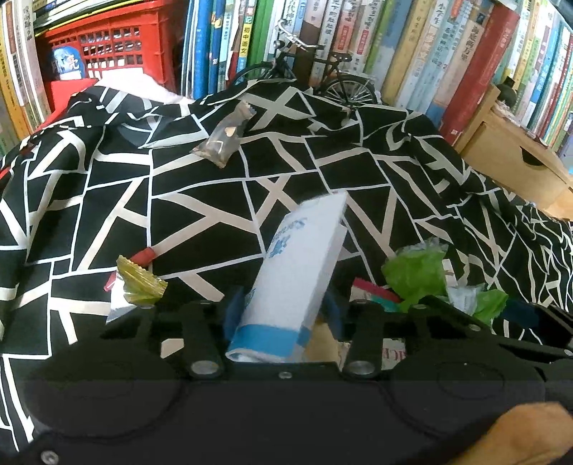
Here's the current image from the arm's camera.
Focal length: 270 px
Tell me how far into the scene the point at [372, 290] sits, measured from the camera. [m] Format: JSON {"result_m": 0.177}
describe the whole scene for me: A black cloth with white and beige lines is draped over a surface, with crumpled wrappers and a white and blue packet lying on it. Books, a red plastic crate and a small bike model sit along the back. Part of a dark gripper covers the bottom of the view.
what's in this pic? A dark gripper reaches over a patterned cloth scattered with wrappers and packets, with rows of books behind it.
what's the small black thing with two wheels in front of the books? It's a model bicycle.
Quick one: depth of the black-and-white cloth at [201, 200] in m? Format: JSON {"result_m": 0.210}
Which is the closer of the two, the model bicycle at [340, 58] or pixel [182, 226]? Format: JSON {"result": "pixel [182, 226]"}
